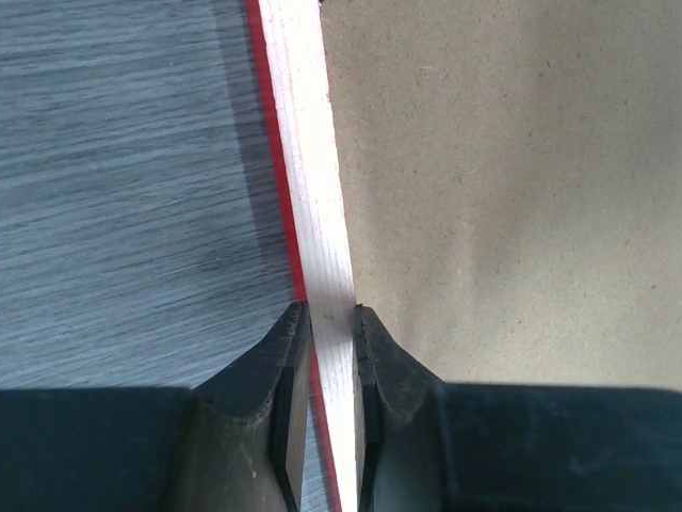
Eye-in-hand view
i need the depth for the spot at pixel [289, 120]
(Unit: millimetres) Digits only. 128
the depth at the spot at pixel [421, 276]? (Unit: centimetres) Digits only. 16.4
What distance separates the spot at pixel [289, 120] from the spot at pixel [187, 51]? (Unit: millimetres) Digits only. 34
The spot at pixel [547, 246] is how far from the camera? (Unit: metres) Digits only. 0.179
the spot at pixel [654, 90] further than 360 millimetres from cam no
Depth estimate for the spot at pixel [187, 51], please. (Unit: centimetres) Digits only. 12.7
